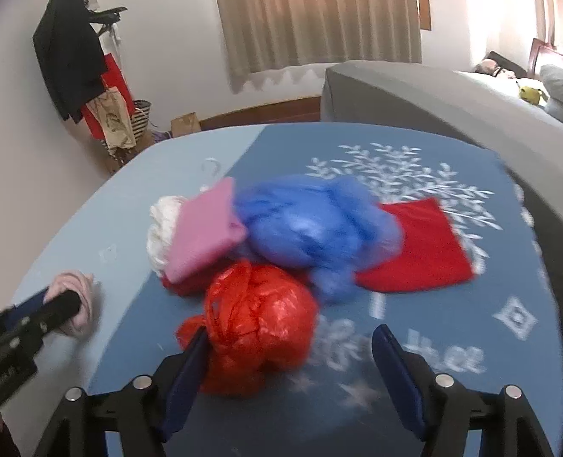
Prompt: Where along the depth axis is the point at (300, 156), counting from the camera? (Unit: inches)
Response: 11.2

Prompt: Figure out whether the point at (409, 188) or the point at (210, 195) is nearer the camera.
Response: point at (210, 195)

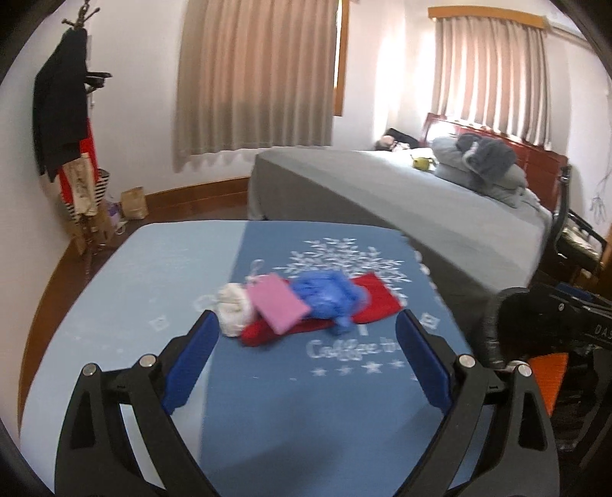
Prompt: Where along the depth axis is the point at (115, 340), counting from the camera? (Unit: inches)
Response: 7.8

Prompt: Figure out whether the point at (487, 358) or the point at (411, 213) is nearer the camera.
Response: point at (487, 358)

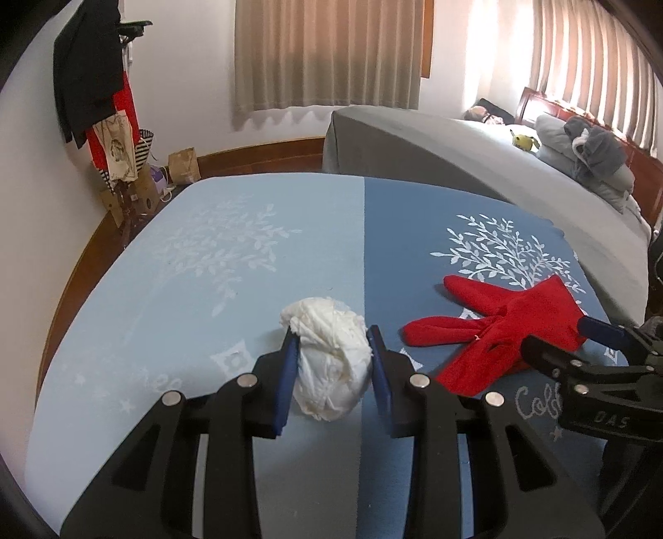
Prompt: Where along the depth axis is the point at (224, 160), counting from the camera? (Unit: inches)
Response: 66.6

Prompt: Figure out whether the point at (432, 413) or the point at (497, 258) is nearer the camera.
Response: point at (432, 413)

